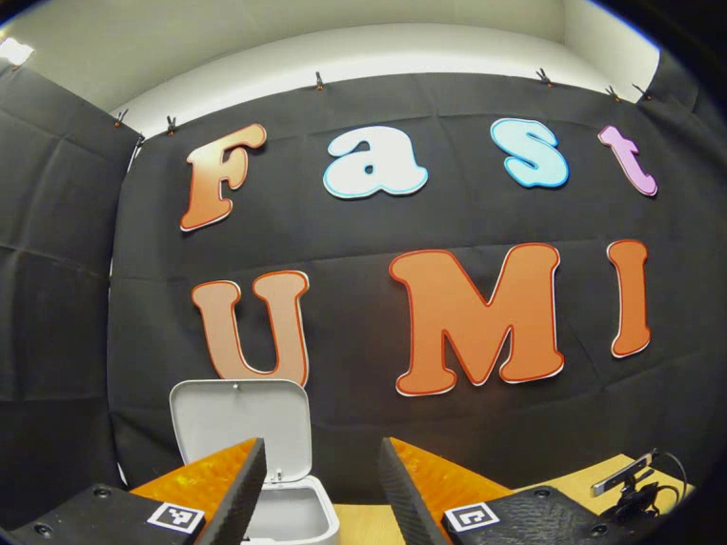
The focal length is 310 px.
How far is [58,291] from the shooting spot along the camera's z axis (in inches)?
19.26

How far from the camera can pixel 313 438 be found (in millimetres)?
595

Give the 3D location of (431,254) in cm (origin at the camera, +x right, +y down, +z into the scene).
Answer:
(14.4, -4.3, 63.5)

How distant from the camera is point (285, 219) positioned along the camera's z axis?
2.377ft

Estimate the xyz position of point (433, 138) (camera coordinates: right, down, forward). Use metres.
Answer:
(0.197, -0.405, 0.733)

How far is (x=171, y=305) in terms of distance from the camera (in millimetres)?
699

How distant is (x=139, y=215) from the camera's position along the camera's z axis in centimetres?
76.9

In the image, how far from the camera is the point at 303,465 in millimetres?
388

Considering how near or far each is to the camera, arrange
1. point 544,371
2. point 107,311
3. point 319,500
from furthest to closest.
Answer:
point 107,311 → point 544,371 → point 319,500

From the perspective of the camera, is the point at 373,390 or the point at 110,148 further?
the point at 110,148

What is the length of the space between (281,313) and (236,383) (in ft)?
0.904

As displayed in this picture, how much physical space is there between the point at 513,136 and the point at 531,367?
0.647 meters

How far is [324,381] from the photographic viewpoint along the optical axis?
2.018ft

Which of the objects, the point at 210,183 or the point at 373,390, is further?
the point at 210,183

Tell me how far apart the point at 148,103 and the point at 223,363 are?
1.981m

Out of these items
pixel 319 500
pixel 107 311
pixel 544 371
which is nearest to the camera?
pixel 319 500

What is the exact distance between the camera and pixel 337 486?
569 mm

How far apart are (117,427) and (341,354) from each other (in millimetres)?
725

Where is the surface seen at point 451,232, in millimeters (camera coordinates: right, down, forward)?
(198, -103, 660)

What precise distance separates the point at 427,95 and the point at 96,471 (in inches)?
62.05

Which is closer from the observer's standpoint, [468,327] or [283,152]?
[468,327]

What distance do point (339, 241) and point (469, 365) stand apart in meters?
0.416

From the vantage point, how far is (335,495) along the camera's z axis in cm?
56.5
